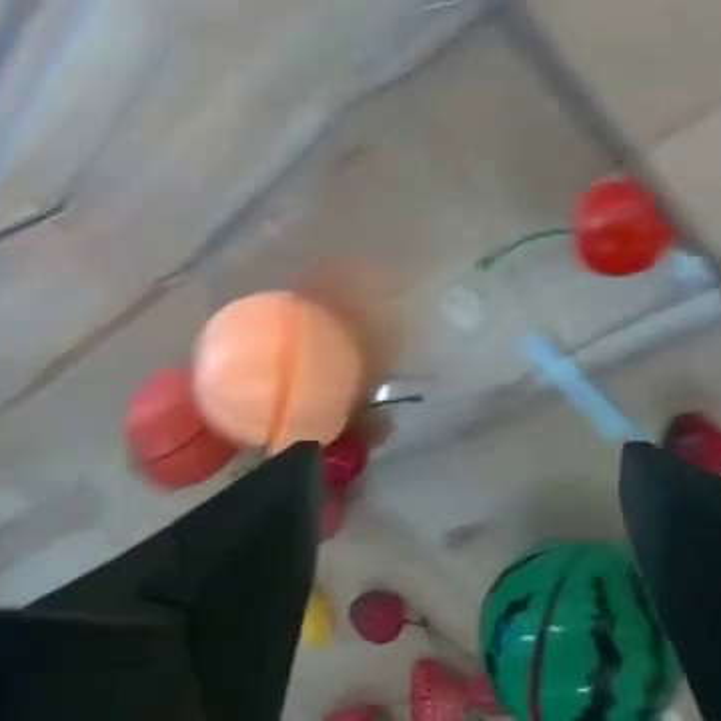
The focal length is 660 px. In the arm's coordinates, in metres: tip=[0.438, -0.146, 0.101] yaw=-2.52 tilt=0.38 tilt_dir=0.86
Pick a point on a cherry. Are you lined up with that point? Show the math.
Cherry: at (619, 227)
Where the gripper would land: (590, 282)
Offset right in the picture ≈ 0.009 m
Offset up in the picture ≈ 0.022 m
Picture right, in the arm's axes = (cos(yaw), sin(yaw)) = (cos(-2.52), sin(-2.52)) = (-0.813, -0.582)
Picture up, in the arm's axes = (-sin(yaw), cos(yaw)) = (0.582, -0.813)
Move = offset right × picture right + offset up × picture up = 0.009 × (-0.813, -0.582) + 0.022 × (0.582, -0.813) = (0.005, -0.023) m
Target = tip + move = (0.438, -0.146) + (0.005, -0.023) = (0.443, -0.169) m
Distance to move = √(0.005² + (-0.023)²) = 0.024 m
Lined up (within 0.02 m)? 0.024 ≥ 0.02, so no
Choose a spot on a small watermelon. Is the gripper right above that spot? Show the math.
Small watermelon: at (577, 639)
Where the gripper would land: (590, 282)
Offset right in the picture ≈ 0.015 m
Offset up in the picture ≈ -0.085 m
Picture right, in the arm's axes = (cos(yaw), sin(yaw)) = (cos(-2.52), sin(-2.52)) = (-0.813, -0.582)
Picture up, in the arm's axes = (-sin(yaw), cos(yaw)) = (0.582, -0.813)
Move = offset right × picture right + offset up × picture up = 0.015 × (-0.813, -0.582) + (-0.085) × (0.582, -0.813) = (-0.062, 0.060) m
Target = tip + move = (0.438, -0.146) + (-0.062, 0.060) = (0.376, -0.086) m
Distance to move = √((-0.062)² + 0.060²) = 0.086 m
Lined up (within 0.02 m)? 0.086 ≥ 0.02, so no
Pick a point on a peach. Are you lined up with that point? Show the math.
Peach: at (275, 371)
Where the gripper would land: (590, 282)
Offset right in the picture ≈ -0.080 m
Offset up in the picture ≈ -0.022 m
Picture right, in the arm's axes = (cos(yaw), sin(yaw)) = (cos(-2.52), sin(-2.52)) = (-0.813, -0.582)
Picture up, in the arm's axes = (-sin(yaw), cos(yaw)) = (0.582, -0.813)
Move = offset right × picture right + offset up × picture up = -0.080 × (-0.813, -0.582) + (-0.022) × (0.582, -0.813) = (0.052, 0.064) m
Target = tip + move = (0.438, -0.146) + (0.052, 0.064) = (0.490, -0.082) m
Distance to move = √(0.052² + 0.064²) = 0.082 m
Lined up (within 0.02 m)? 0.082 ≥ 0.02, so no
